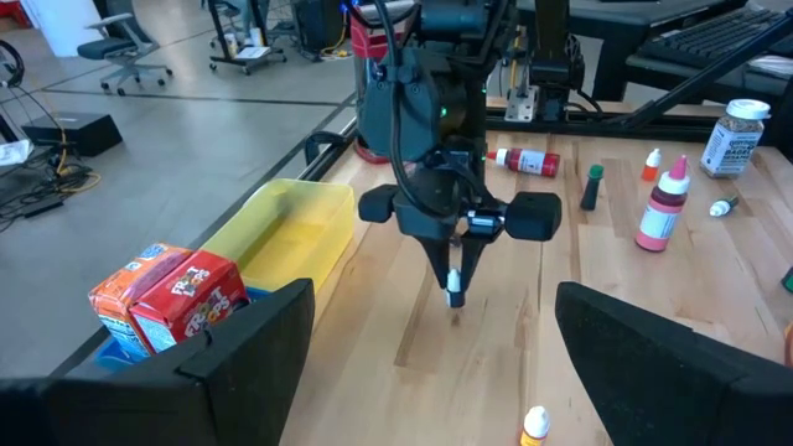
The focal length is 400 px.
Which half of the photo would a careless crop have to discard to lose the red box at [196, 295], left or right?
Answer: left
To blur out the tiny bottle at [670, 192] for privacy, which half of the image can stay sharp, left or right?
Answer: left
